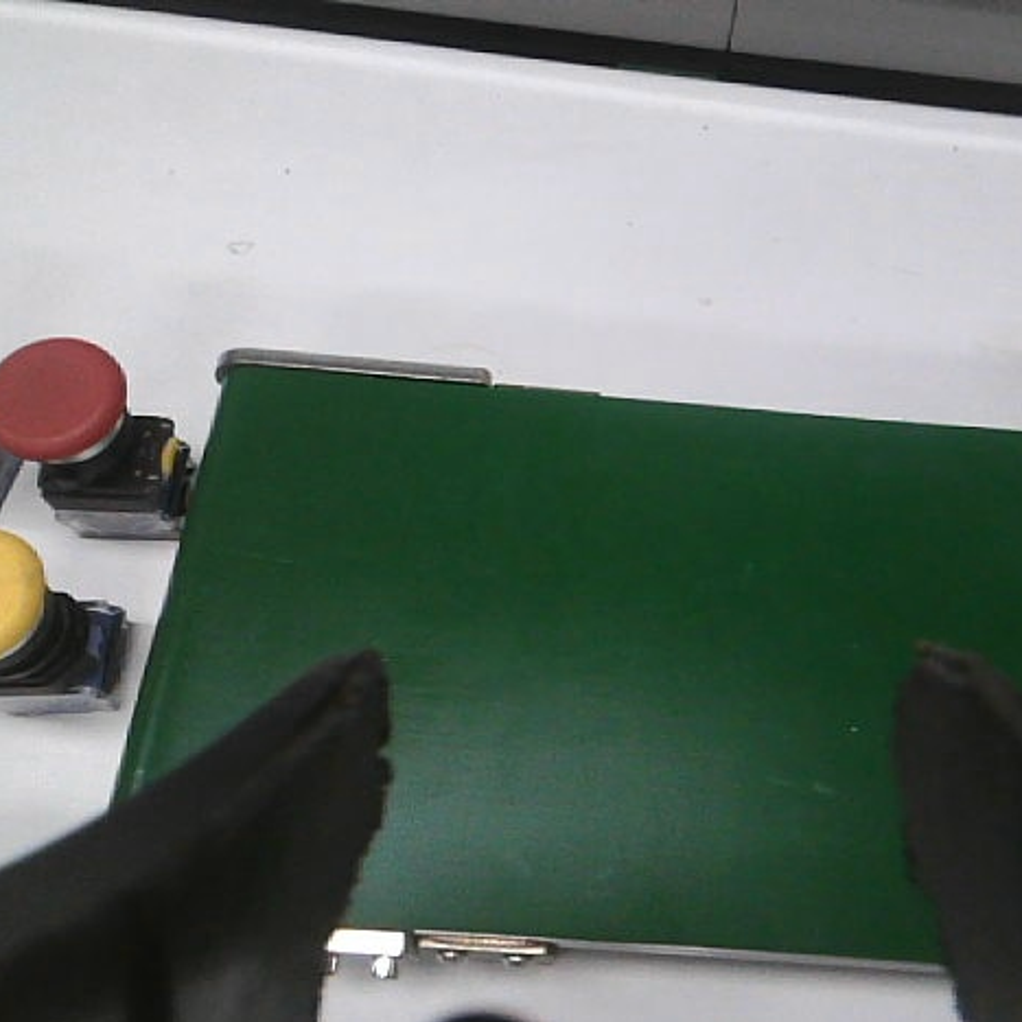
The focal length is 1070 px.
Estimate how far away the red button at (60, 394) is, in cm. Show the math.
Real size ~ 3.6 cm
Edge pixels: (7, 448), (104, 350)
Size in pixels = sqrt((104 - 7)**2 + (448 - 350)**2) = 138 px
Distance from the camera = focal length * real size / size in pixels = 1070 * 3.6 / 138 = 27.9 cm
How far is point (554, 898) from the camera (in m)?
0.26
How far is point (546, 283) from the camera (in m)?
0.42
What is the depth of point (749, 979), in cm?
32.0
